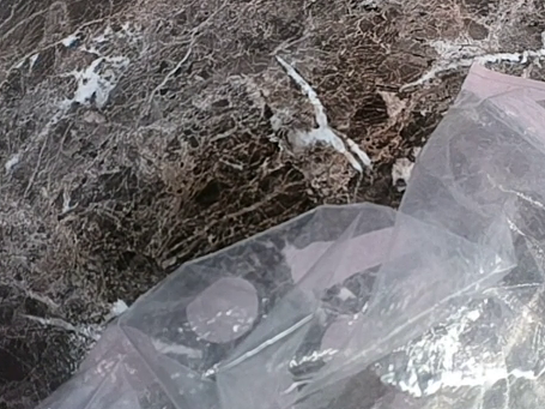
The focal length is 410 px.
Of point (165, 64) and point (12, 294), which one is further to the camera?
point (165, 64)

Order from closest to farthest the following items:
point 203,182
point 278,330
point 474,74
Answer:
1. point 278,330
2. point 203,182
3. point 474,74

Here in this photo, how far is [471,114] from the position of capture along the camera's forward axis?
19.6 centimetres

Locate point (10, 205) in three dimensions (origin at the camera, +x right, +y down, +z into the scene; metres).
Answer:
(-0.127, -0.001, 0.172)

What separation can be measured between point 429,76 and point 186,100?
126mm

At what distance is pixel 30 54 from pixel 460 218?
240mm

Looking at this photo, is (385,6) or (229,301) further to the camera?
(385,6)

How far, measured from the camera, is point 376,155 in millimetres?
189

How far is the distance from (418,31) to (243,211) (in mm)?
141

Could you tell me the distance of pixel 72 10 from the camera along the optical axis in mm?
198

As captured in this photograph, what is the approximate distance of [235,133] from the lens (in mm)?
187

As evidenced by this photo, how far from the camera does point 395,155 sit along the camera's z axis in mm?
190

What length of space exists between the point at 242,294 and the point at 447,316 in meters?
0.09

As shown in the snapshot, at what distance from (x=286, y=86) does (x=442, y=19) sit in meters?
0.11

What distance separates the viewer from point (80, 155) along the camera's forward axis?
0.590 feet

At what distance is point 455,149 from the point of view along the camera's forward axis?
19.0cm

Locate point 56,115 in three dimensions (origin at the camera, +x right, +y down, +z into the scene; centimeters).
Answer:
(-10.7, -4.6, 18.4)

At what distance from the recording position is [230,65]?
195 millimetres

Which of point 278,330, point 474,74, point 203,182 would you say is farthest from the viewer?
point 474,74

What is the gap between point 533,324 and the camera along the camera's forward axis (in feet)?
0.55

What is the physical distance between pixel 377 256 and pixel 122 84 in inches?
5.73

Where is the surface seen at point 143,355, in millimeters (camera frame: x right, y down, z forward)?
(-53, 62, 155)
